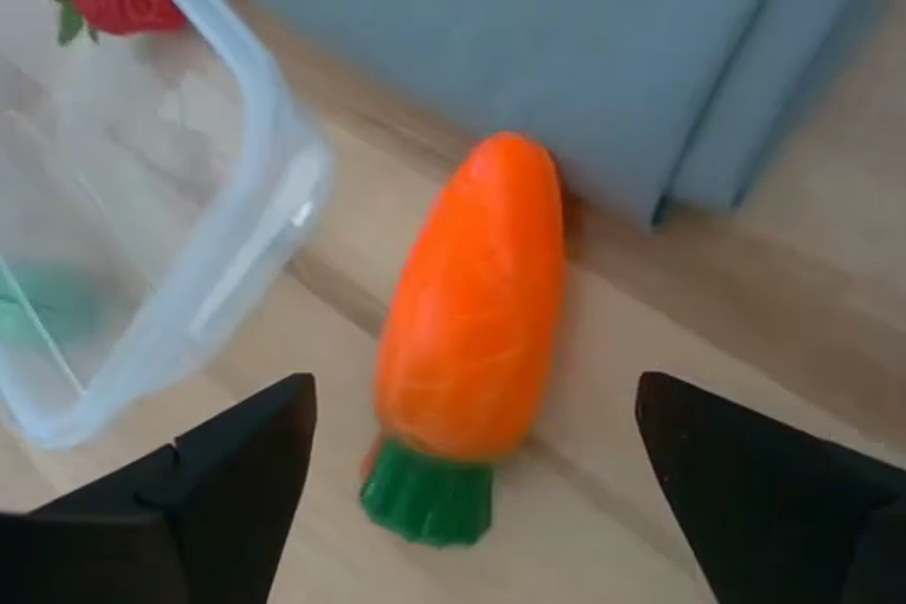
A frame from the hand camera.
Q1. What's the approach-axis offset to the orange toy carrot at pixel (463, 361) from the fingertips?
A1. 5 mm

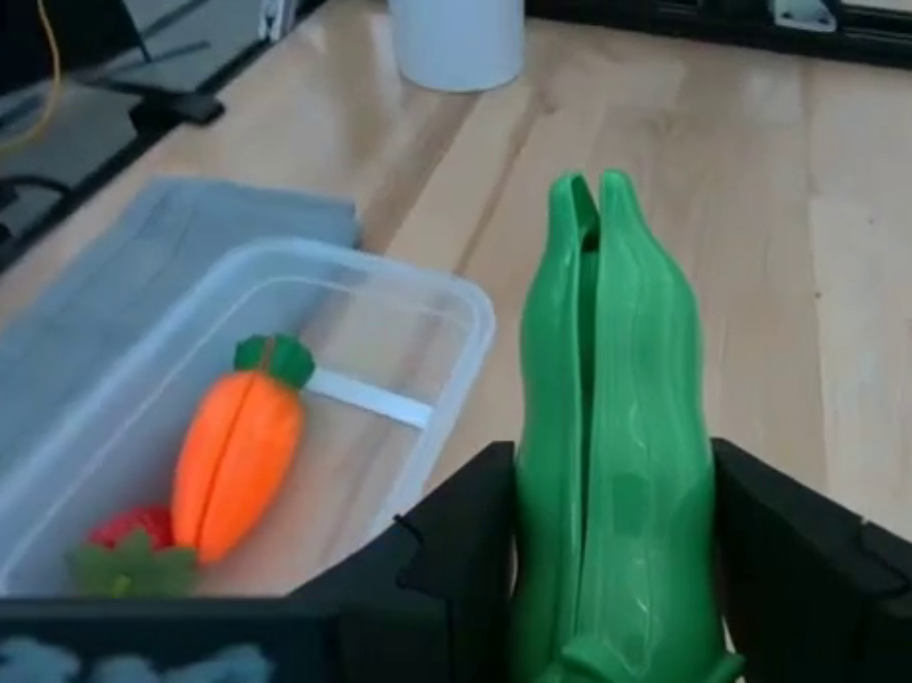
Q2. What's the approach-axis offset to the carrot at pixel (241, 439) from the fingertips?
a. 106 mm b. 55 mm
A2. a

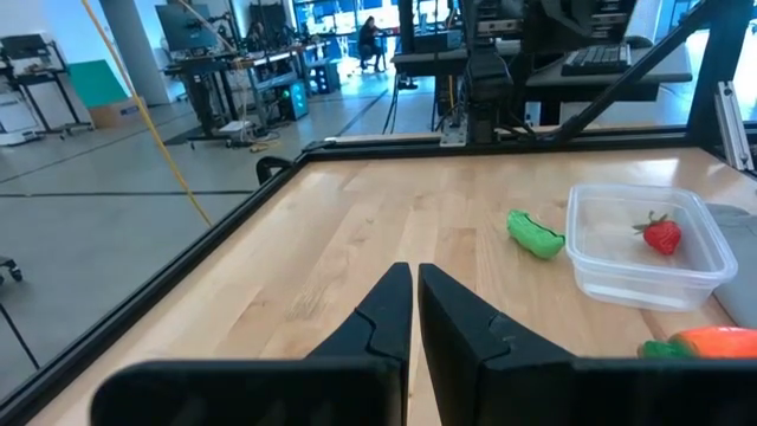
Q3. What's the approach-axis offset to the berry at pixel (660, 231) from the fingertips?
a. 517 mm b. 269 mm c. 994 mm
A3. b

